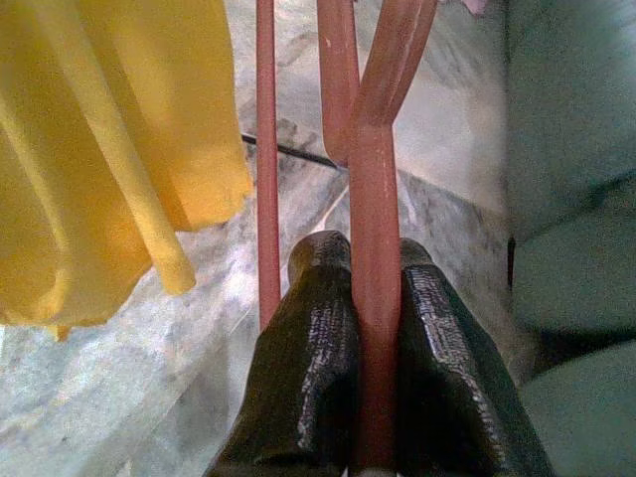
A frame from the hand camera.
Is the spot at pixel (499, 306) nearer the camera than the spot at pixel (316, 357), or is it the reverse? spot at pixel (316, 357)
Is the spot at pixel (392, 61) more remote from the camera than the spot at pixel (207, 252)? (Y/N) N
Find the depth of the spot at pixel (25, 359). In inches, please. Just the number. 25.2
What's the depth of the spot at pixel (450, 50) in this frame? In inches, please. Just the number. 44.4
